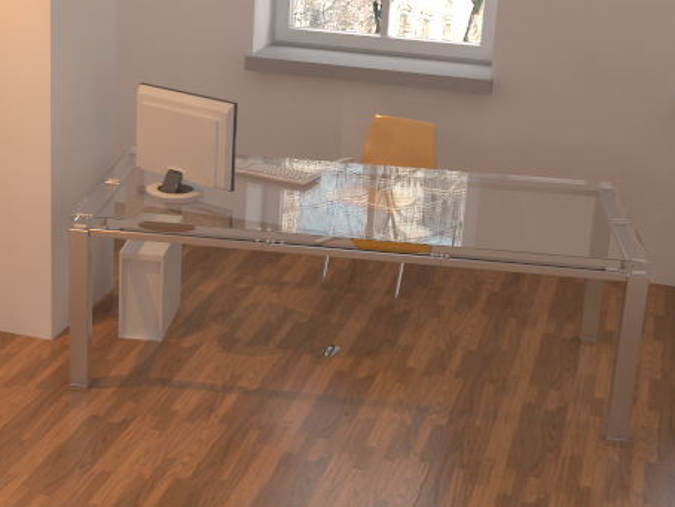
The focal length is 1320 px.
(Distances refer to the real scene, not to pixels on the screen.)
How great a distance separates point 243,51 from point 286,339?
1.94 meters

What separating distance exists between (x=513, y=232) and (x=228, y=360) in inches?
54.2

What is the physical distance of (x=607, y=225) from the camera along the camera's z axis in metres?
5.47

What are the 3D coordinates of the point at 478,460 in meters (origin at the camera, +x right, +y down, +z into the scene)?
(0.52, 0.78, 5.07)

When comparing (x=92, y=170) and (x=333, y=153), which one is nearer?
(x=92, y=170)

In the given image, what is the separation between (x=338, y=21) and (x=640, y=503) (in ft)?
16.8

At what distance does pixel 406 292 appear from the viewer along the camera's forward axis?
6.71 m

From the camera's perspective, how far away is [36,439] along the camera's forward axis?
4.96 metres

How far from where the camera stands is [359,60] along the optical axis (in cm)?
720

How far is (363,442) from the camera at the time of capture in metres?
5.14

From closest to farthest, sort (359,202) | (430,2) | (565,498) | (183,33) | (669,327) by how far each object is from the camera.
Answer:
(565,498)
(359,202)
(669,327)
(183,33)
(430,2)

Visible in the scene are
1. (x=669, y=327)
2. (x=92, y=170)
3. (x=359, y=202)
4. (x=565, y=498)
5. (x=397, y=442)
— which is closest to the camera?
(x=565, y=498)

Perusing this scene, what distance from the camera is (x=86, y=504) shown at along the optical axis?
14.9ft

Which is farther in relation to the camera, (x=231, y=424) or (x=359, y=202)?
(x=359, y=202)

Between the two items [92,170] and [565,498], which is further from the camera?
[92,170]

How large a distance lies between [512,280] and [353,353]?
4.49 feet

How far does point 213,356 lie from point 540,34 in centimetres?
245

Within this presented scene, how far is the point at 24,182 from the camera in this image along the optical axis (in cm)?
563

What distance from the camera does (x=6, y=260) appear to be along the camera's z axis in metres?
5.77

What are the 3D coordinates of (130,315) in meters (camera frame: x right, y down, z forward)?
(-0.94, 0.28, 5.90)

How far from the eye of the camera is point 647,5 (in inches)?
262

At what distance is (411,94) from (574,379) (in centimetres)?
196

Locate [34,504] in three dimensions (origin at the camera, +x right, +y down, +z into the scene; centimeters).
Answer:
(-104, 87, 451)
